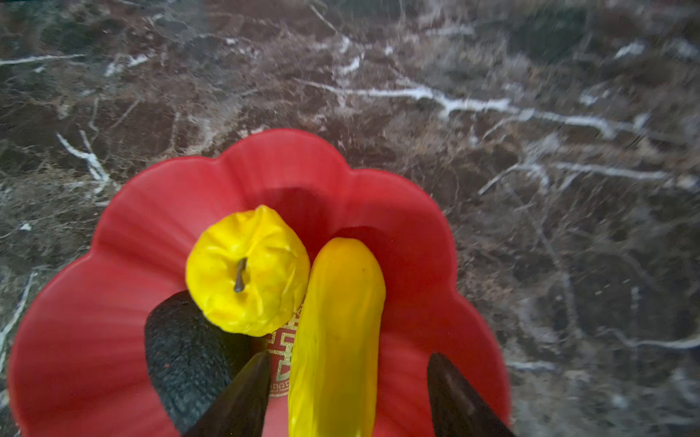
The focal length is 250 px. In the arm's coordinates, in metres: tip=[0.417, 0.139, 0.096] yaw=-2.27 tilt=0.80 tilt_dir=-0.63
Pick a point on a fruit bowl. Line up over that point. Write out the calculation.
Fruit bowl: pixel (78, 384)
Where the gripper would land: (349, 351)
Offset right in the image ≈ -0.159 m
Offset up in the image ≈ -0.019 m
Image right, in the arm's axes = (cos(yaw), sin(yaw)) = (cos(-2.27), sin(-2.27)) = (-0.644, -0.765)
Image up, in the arm's axes = (-sin(yaw), cos(yaw)) = (0.765, -0.644)
Move = offset right × image right + offset up × image up = -0.159 × (-0.644, -0.765) + (-0.019) × (0.765, -0.644) = (0.088, 0.134) m
Target = tip + move = (0.417, 0.139) + (0.088, 0.134) = (0.505, 0.273) m
Distance to move = √(0.088² + 0.134²) = 0.160 m
Already lined up (within 0.02 m)? 0.160 ≥ 0.02, so no
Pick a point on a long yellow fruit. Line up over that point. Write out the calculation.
Long yellow fruit: pixel (336, 342)
Where the gripper would land: (349, 351)
Offset right in the image ≈ -0.006 m
Offset up in the image ≈ 0.004 m
Image right, in the arm's axes = (cos(yaw), sin(yaw)) = (cos(-2.27), sin(-2.27)) = (-0.644, -0.765)
Image up, in the arm's axes = (-sin(yaw), cos(yaw)) = (0.765, -0.644)
Move = offset right × image right + offset up × image up = -0.006 × (-0.644, -0.765) + 0.004 × (0.765, -0.644) = (0.007, 0.002) m
Target = tip + move = (0.417, 0.139) + (0.007, 0.002) = (0.424, 0.141) m
Distance to move = √(0.007² + 0.002²) = 0.007 m
Already lined up (within 0.02 m)? 0.007 < 0.02, so yes
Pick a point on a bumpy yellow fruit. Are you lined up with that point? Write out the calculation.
Bumpy yellow fruit: pixel (246, 272)
Where the gripper would land: (349, 351)
Offset right in the image ≈ -0.051 m
Offset up in the image ≈ 0.036 m
Image right, in the arm's axes = (cos(yaw), sin(yaw)) = (cos(-2.27), sin(-2.27)) = (-0.644, -0.765)
Image up, in the arm's axes = (-sin(yaw), cos(yaw)) = (0.765, -0.644)
Move = offset right × image right + offset up × image up = -0.051 × (-0.644, -0.765) + 0.036 × (0.765, -0.644) = (0.060, 0.016) m
Target = tip + move = (0.417, 0.139) + (0.060, 0.016) = (0.477, 0.155) m
Distance to move = √(0.060² + 0.016²) = 0.062 m
Lined up (within 0.02 m)? 0.062 ≥ 0.02, so no
